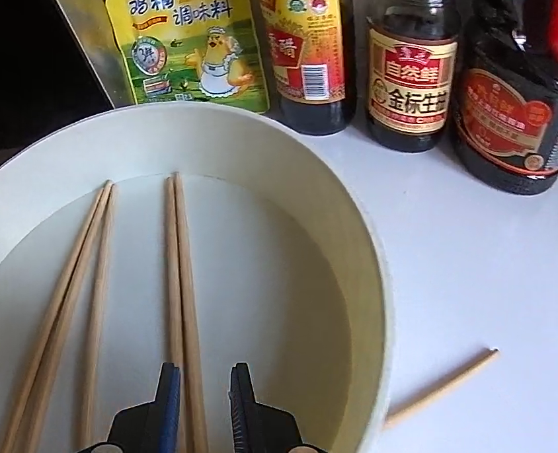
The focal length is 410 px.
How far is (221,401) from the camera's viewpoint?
0.610 ft

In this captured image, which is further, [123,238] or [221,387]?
[123,238]

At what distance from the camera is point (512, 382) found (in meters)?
0.197

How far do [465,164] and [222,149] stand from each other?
7.34 inches

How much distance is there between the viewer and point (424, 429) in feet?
0.620

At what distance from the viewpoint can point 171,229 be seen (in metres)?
0.248

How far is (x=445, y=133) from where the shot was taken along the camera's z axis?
31.9 centimetres

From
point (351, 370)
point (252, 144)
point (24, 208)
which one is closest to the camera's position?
point (351, 370)

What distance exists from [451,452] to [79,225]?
0.920ft

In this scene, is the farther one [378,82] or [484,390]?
[378,82]

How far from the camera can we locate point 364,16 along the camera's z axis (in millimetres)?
278

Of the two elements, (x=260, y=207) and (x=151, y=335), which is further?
(x=260, y=207)

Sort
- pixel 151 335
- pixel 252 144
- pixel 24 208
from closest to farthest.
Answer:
pixel 151 335 < pixel 252 144 < pixel 24 208

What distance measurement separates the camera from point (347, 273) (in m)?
0.203

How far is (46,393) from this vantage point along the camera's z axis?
0.617 ft

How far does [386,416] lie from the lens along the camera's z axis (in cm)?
19.5

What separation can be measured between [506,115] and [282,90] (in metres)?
0.166

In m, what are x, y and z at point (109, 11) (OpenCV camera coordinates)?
(-0.137, -0.196, 0.301)

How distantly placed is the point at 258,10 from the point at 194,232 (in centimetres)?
19.3

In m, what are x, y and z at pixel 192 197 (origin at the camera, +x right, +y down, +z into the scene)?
(-0.057, -0.020, 0.266)

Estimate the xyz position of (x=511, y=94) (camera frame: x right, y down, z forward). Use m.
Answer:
(0.151, -0.088, 0.220)

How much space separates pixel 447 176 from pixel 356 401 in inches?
7.82

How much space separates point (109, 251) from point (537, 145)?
0.299 meters
